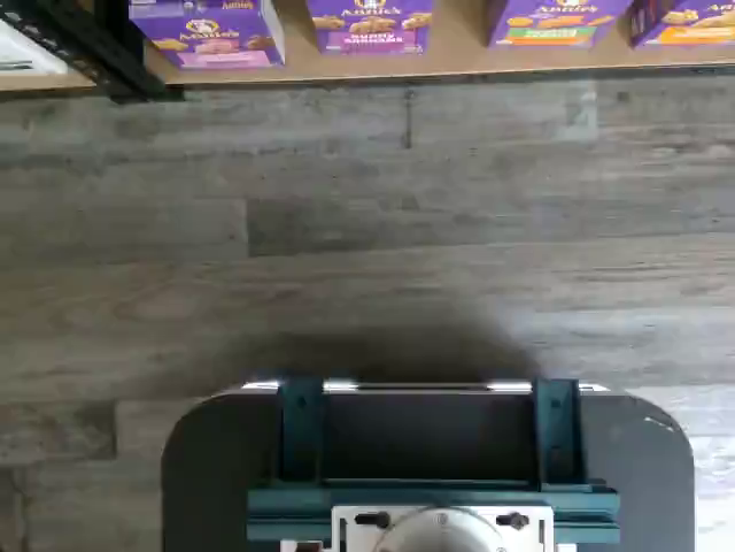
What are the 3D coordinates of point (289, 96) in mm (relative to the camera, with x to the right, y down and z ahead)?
(-126, -276, 997)

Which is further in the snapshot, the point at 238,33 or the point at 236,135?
the point at 236,135

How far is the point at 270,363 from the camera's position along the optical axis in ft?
3.285

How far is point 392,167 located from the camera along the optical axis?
98.8 centimetres

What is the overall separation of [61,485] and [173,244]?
1.265ft

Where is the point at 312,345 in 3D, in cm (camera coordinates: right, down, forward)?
(-9.3, 8.2, 99.8)

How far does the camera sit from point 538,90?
3.201 ft

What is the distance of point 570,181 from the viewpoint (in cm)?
97.6

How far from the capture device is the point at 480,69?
97.6 cm

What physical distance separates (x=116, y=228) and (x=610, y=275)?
71.2 cm

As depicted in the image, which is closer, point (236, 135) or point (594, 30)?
point (594, 30)

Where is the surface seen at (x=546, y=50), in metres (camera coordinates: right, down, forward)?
(0.235, -0.331, 0.970)

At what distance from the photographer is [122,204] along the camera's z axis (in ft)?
3.322

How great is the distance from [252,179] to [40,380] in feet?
1.397

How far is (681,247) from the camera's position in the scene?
97.3 centimetres

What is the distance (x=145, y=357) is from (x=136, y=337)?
3.1 centimetres

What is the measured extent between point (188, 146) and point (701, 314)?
765mm

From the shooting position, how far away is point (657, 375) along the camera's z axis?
0.978 m

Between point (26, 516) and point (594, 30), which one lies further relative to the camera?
point (26, 516)

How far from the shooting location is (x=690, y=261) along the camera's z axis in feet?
3.194

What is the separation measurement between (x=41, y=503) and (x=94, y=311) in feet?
0.946
